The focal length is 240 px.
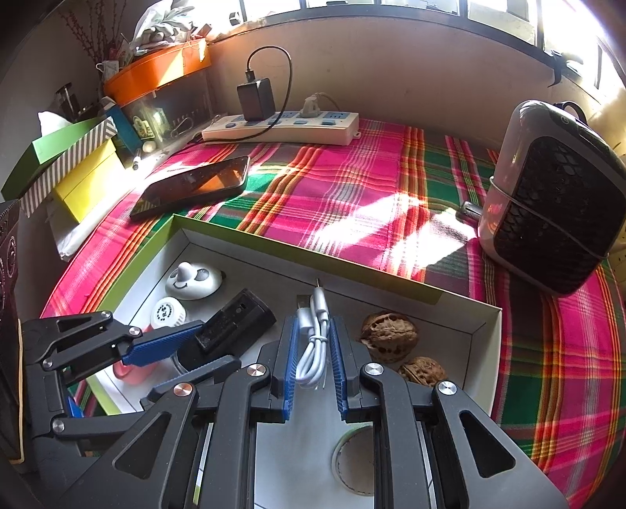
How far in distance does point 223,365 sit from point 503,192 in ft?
0.64

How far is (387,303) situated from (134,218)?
291 mm

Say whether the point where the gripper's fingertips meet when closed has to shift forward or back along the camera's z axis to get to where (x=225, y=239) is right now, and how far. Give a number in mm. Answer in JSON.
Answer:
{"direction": "forward", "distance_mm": 34}

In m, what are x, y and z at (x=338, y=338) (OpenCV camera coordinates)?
(0.011, 0.032, 0.098)

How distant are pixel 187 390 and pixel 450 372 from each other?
0.432ft

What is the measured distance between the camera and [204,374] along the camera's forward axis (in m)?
0.10

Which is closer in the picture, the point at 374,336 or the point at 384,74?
the point at 374,336

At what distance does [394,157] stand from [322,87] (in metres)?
0.23

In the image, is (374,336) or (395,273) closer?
(374,336)

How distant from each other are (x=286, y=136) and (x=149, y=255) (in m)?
0.24

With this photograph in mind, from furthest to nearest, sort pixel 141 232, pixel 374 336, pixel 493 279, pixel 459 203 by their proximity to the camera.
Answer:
pixel 141 232 → pixel 459 203 → pixel 493 279 → pixel 374 336

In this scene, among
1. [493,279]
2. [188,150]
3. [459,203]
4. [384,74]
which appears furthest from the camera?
[188,150]

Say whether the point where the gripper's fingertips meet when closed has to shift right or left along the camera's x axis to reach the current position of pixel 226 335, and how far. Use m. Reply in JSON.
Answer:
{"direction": "left", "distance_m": 0.047}

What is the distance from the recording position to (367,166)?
0.814 ft

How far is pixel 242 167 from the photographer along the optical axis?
0.25 meters

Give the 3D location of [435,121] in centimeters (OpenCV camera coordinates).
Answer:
(20.8, -23.6, 31.6)

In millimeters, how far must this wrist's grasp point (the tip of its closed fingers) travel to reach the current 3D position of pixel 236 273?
75

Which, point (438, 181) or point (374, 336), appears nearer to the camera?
point (374, 336)

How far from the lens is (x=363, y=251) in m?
0.17

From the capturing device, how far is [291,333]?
4.03 inches

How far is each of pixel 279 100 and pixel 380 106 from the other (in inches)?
8.03

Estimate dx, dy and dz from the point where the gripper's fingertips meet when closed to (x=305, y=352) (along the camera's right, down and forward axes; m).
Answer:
(-0.004, 0.007, -0.017)

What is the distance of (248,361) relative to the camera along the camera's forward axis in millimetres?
131

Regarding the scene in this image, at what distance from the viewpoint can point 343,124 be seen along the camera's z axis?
0.889ft

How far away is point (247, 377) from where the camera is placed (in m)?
0.07

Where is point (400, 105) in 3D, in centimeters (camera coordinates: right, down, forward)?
(15.1, -26.6, 32.4)

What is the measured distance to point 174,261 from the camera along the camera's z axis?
18.6 cm
